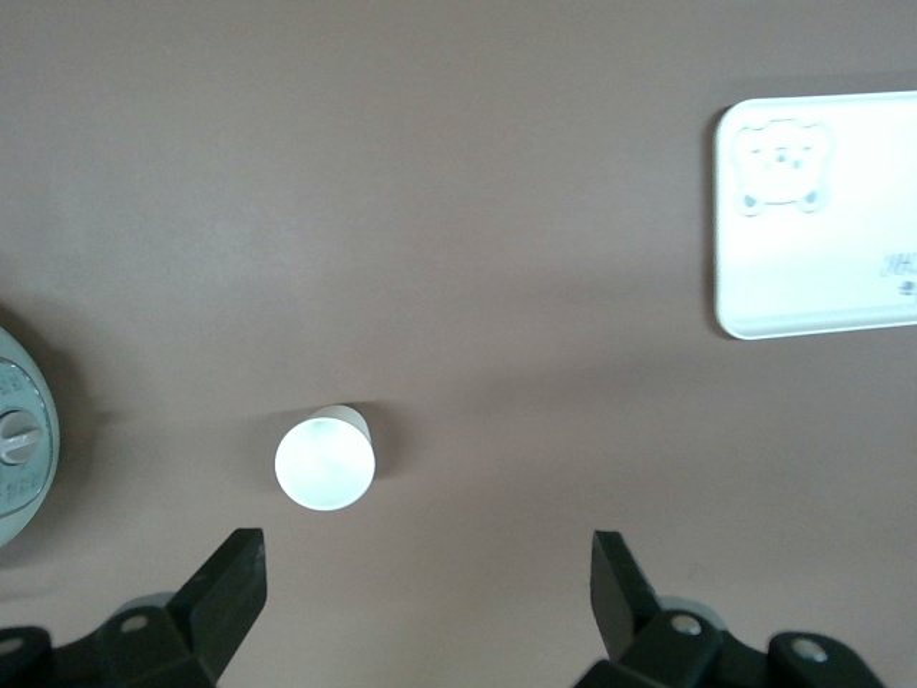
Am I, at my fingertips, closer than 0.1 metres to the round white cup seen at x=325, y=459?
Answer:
no
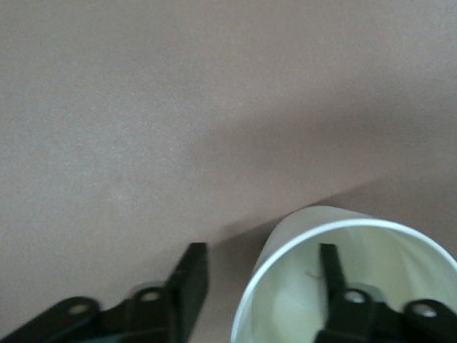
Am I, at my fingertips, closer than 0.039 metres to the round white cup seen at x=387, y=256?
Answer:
no
